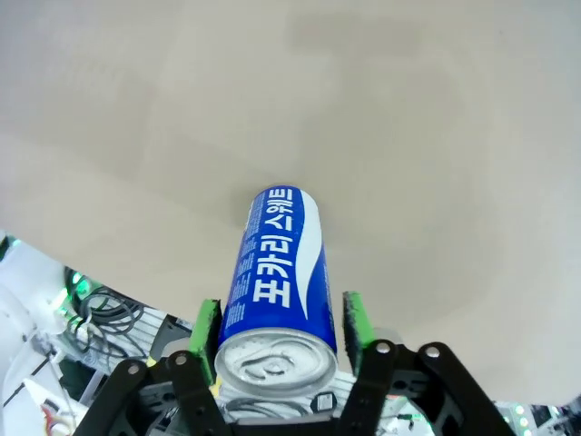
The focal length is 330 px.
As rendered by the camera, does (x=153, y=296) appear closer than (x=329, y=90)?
No

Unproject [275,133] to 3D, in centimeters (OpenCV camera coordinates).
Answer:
(-1.0, -6.0, 21.2)

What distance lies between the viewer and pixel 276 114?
0.204m

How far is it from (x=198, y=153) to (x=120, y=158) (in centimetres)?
6.8

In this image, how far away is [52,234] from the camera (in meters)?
0.276

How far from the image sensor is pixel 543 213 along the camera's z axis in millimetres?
218

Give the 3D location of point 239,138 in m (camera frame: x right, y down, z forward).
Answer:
(-0.035, -0.058, 0.215)

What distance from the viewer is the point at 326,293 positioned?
137 mm

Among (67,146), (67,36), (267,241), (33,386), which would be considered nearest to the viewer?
(267,241)

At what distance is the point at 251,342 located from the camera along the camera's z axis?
107 millimetres

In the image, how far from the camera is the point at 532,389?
0.347 metres

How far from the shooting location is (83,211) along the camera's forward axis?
257 mm

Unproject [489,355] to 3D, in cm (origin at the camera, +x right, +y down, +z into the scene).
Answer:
(23.0, 15.2, 30.8)

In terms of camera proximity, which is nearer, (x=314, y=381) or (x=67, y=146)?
(x=314, y=381)

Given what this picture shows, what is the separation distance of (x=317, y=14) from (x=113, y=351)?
63.1 cm

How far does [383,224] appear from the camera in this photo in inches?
9.39

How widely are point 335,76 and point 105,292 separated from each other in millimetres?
450

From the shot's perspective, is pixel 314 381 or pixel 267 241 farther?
pixel 267 241

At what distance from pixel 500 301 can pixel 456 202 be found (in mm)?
129

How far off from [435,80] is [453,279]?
16.7 cm

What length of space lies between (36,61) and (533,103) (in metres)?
0.388

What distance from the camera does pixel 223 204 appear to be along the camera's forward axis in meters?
0.242

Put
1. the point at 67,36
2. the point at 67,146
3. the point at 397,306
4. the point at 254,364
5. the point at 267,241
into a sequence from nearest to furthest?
the point at 254,364, the point at 267,241, the point at 67,36, the point at 67,146, the point at 397,306
